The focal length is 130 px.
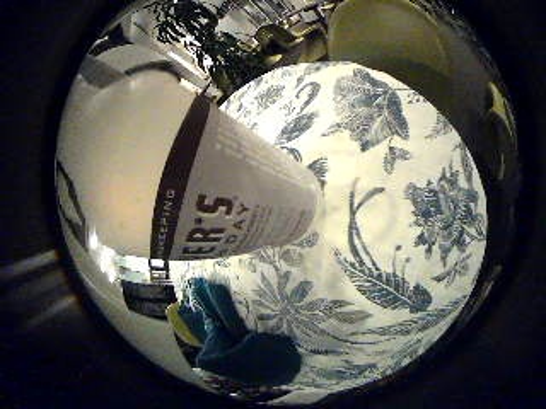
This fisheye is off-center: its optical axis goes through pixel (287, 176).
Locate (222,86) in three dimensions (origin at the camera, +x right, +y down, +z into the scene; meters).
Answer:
(-0.906, -1.142, 1.397)

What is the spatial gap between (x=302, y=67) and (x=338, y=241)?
0.904 feet

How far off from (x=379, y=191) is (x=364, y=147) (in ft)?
0.14

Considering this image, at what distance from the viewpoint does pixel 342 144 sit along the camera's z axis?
0.12m

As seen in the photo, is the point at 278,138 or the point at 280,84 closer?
the point at 278,138

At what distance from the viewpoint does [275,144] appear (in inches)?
6.82

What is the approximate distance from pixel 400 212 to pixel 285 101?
205 mm

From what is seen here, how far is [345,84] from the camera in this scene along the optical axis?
13.9 cm

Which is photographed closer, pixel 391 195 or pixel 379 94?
pixel 391 195

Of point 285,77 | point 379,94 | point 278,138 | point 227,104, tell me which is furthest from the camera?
point 227,104

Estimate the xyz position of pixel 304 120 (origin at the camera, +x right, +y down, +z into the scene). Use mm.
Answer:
(18, -66, 157)

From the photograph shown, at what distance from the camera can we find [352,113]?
12.4 centimetres

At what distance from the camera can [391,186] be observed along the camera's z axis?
3.40 inches

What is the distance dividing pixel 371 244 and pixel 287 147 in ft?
0.44

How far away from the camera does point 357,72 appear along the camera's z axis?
134 millimetres

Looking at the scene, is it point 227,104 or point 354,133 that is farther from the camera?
point 227,104

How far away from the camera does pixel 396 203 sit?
81 mm

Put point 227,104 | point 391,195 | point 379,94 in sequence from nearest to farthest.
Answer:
point 391,195 → point 379,94 → point 227,104

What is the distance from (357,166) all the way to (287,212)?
78 millimetres

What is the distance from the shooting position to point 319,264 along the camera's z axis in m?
0.10

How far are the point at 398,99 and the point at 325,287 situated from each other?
19.5 cm

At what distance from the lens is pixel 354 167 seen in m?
0.11

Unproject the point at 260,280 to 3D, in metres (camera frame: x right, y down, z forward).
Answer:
(-0.036, 0.128, 0.121)
